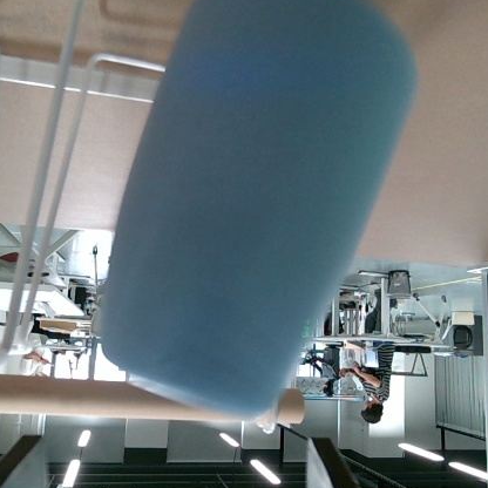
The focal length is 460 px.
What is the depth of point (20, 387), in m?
0.158
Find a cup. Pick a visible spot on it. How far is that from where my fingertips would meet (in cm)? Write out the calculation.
Where the fingertips would meet: pixel (179, 445), depth ≈ 16.4 cm
Cup: pixel (256, 198), depth ≈ 13.2 cm
Forward = object depth - fingertip depth = 13.2 - 16.4 = -3.2 cm
Right of the fingertips ≈ 2.4 cm
Down from the fingertips ≈ -8.4 cm
Total distance = sqrt(forward^2 + right^2 + down^2) = sqrt((-3.2)^2 + 2.4^2 + (-8.4)^2) = 9.3 cm
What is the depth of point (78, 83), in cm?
24.8
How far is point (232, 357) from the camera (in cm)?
13.5
